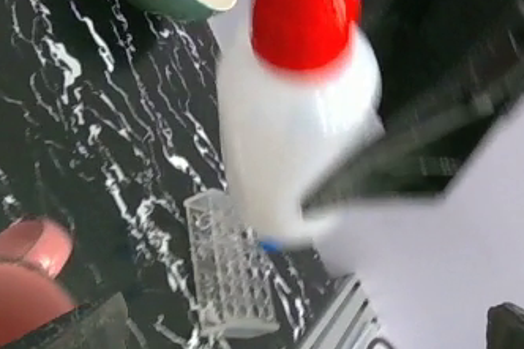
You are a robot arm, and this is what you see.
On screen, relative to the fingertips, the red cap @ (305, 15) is higher.
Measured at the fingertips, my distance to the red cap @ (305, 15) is 8.8 cm.
